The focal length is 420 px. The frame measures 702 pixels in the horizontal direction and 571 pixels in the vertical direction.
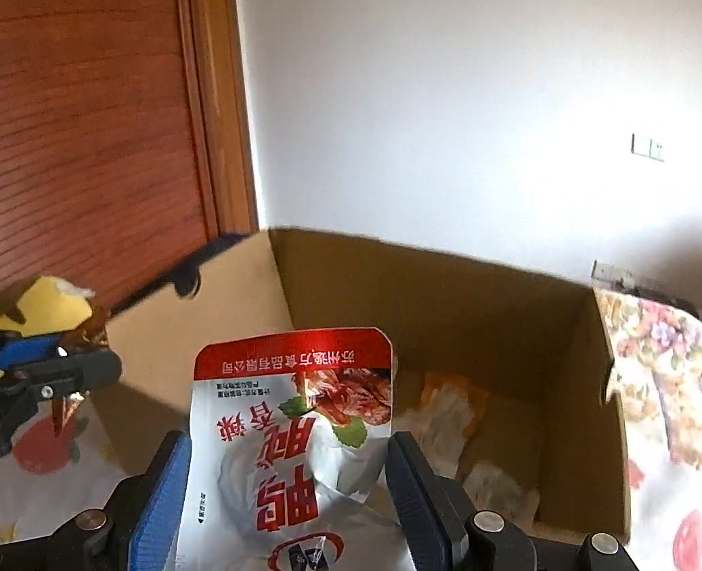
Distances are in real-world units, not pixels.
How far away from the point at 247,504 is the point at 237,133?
7.058 feet

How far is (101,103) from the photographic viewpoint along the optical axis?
0.762 meters

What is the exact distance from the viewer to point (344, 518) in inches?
4.04

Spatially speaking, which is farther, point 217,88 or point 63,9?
point 217,88

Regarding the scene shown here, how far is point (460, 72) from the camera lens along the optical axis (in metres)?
1.607

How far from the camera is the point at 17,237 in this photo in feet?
2.060

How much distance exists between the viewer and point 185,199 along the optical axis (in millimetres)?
1078

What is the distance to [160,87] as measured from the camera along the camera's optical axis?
2.985 feet

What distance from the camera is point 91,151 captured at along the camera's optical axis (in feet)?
2.513

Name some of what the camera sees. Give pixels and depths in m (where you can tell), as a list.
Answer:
- red-and-white pouch [293, 466]: 0.111 m
- flowered bedspread [692, 534]

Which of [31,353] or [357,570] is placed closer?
[357,570]

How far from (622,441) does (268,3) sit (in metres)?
2.233

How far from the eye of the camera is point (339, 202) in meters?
2.118

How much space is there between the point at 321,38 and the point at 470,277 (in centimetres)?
184.8

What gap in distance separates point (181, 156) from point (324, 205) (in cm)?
116.8

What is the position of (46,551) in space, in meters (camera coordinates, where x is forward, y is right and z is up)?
(0.049, -0.054, -0.047)

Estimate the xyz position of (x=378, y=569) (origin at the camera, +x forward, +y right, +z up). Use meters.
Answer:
(0.095, 0.010, -0.076)
